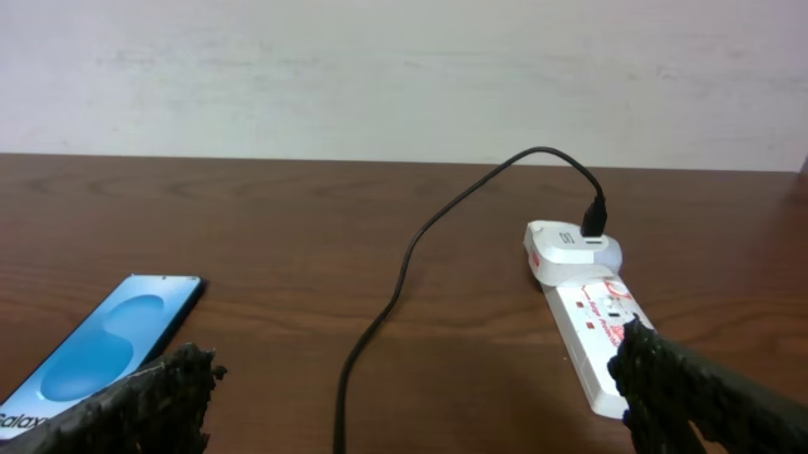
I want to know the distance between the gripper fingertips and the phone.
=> around 12.0 inches
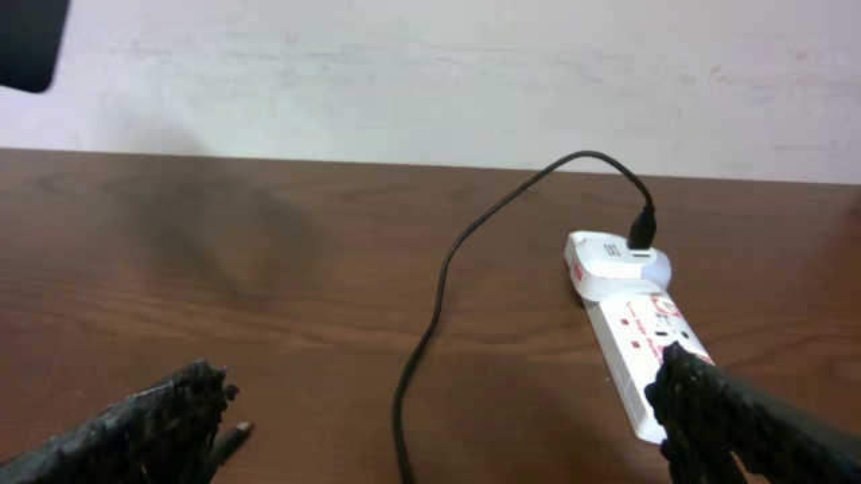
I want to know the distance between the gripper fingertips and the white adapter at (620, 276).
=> around 11.2 inches
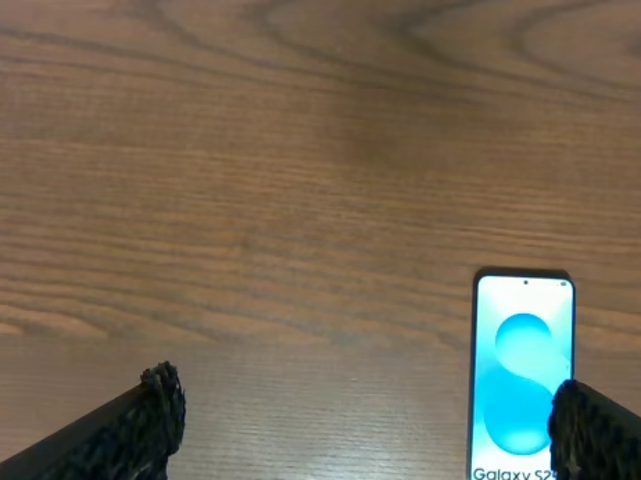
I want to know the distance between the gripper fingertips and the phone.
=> around 10.4 inches
